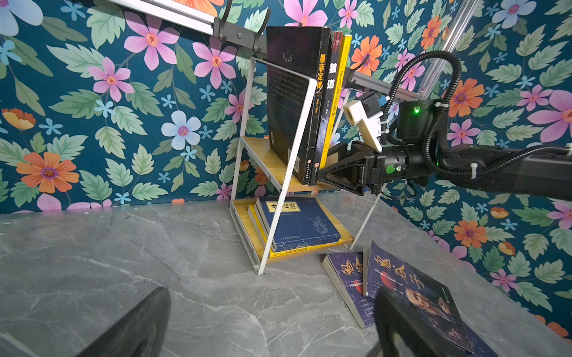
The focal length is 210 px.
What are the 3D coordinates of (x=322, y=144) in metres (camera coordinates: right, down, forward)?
(0.055, -0.049, 0.326)

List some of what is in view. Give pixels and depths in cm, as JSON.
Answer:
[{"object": "shelf", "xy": [261, 154], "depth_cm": 41.9}, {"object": "navy book", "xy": [296, 221], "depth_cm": 49.6}, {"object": "black hook rail", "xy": [239, 35], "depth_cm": 41.4}]

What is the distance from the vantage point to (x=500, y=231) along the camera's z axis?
0.700 metres

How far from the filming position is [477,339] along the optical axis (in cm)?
46.2

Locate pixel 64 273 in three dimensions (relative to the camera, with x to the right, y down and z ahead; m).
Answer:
(-0.364, 0.146, 0.316)

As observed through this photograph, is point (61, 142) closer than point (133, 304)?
No

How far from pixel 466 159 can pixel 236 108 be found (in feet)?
1.522

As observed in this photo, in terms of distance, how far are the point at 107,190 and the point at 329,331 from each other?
549mm

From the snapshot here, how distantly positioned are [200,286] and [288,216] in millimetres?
228

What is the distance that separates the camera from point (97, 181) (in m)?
0.437

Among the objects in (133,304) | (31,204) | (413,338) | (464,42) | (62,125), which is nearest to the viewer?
(413,338)

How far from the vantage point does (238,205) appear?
21.25 inches

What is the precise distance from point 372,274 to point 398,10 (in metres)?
0.680

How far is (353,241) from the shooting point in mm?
573

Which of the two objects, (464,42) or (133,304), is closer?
(133,304)

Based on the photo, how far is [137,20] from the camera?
0.354 metres

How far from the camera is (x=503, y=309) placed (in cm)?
58.2

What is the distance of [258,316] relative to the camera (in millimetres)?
358
